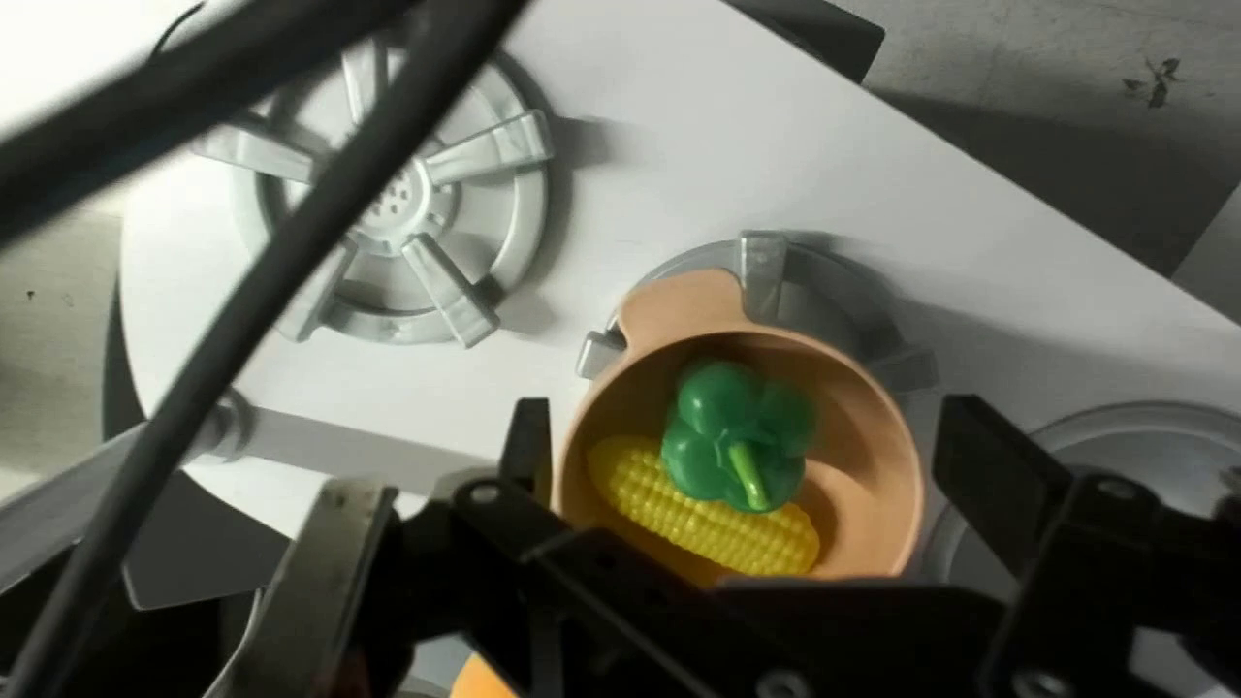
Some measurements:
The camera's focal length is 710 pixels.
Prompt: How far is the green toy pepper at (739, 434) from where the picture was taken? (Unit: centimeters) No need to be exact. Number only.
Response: 21

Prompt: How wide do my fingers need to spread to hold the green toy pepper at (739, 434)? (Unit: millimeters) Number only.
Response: 43

